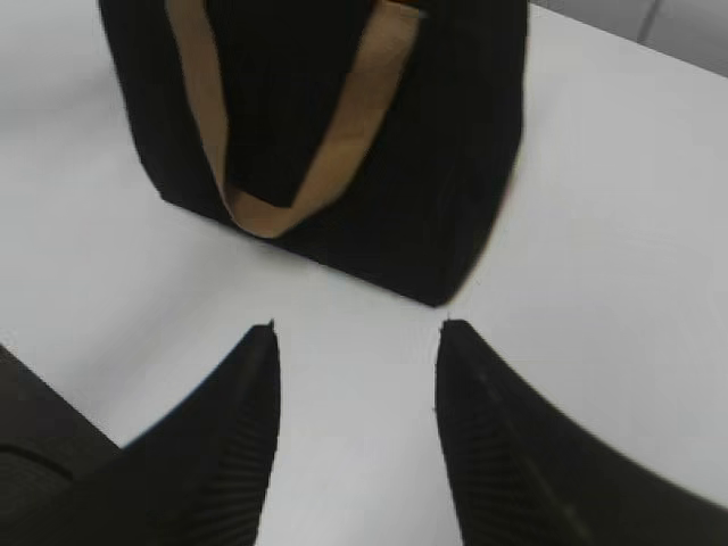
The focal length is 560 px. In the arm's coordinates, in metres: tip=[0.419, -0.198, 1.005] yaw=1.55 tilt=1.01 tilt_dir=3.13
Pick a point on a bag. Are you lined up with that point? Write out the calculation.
Bag: pixel (345, 131)
Spot straight below the gripper: (364, 524)
Gap right in the image: about -0.007 m
Gap up in the image: about 0.184 m
Image right, in the arm's axes = (cos(yaw), sin(yaw)) = (cos(1.55), sin(1.55)) = (0.021, 1.000)
Image up, in the arm's axes = (-sin(yaw), cos(yaw)) = (-1.000, 0.021)
Move = gap right * image right + gap up * image up = -0.007 * (0.021, 1.000) + 0.184 * (-1.000, 0.021) = (-0.184, -0.003) m
Goal = tip + move = (0.419, -0.198) + (-0.184, -0.003) = (0.235, -0.201) m
Distance to move = sqrt((-0.184)^2 + (-0.003)^2) = 0.184 m
Lined up (within 0.02 m)? 0.184 >= 0.02, so no
